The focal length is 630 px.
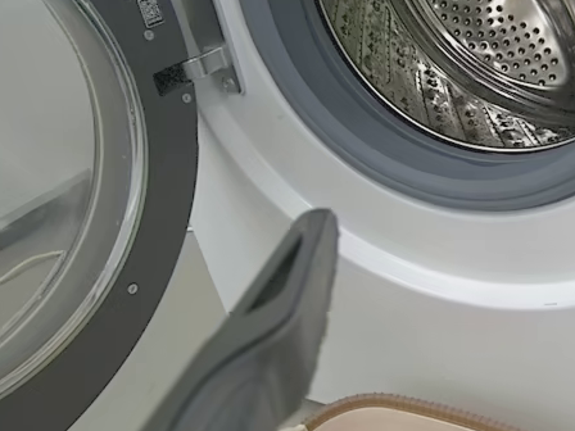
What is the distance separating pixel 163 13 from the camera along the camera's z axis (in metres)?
0.51

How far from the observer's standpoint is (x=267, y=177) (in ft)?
1.97

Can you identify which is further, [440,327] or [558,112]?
[558,112]

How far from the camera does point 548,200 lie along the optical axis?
0.44 meters

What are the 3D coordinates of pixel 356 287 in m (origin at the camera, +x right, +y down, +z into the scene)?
(0.062, 0.066, 0.593)

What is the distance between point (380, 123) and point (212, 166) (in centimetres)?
16.8

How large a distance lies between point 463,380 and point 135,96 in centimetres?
37.0

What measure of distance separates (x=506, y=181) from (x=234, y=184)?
266mm

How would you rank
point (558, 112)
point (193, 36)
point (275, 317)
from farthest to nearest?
point (558, 112), point (193, 36), point (275, 317)

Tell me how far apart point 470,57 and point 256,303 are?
2.587ft

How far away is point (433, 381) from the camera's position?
0.60m

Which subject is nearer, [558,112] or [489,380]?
[489,380]

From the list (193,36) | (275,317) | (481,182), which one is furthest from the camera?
(193,36)

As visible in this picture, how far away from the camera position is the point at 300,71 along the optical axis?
1.738ft

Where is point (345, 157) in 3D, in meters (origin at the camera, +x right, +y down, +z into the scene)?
(0.048, -0.050, 0.540)

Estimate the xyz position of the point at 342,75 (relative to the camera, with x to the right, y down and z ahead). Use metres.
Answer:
(0.047, -0.125, 0.562)

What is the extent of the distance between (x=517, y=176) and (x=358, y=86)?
0.18m

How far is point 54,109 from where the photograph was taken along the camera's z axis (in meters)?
0.50

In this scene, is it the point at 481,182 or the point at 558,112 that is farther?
the point at 558,112

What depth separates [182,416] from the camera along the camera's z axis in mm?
78

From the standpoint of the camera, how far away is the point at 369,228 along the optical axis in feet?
1.86

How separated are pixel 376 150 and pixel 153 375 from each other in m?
0.52

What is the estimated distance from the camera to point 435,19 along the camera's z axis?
812 mm
